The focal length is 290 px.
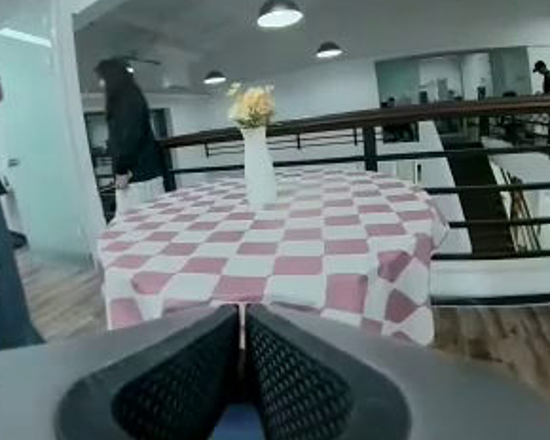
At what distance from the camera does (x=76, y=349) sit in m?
0.070

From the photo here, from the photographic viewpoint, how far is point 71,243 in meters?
2.099

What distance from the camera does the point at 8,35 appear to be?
1263 millimetres

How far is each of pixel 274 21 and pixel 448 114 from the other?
95.10 inches

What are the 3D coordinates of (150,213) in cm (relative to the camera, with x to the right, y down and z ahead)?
(-41.0, -1.2, 90.1)

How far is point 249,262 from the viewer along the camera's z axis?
54.3cm

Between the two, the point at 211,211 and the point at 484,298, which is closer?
the point at 211,211

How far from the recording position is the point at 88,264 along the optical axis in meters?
2.109

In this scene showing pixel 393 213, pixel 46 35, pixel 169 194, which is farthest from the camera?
pixel 46 35

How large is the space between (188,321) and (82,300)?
2.139m

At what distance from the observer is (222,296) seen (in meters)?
0.450

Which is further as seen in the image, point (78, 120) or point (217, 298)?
point (78, 120)

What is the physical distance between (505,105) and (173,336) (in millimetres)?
1555

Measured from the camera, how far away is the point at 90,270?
2.127m

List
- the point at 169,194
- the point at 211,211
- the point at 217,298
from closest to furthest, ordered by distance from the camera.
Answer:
1. the point at 217,298
2. the point at 211,211
3. the point at 169,194

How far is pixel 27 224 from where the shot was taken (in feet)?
6.985

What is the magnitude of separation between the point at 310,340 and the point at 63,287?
8.099 feet

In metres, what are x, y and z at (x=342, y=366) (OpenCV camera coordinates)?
(0.019, 0.040, 0.077)

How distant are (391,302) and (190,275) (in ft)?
1.211

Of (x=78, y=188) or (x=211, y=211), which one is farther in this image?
(x=78, y=188)

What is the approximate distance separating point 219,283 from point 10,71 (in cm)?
231.0

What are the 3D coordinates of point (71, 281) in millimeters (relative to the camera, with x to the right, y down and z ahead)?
(-1582, 551, 1966)

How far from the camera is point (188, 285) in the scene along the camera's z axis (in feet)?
1.580
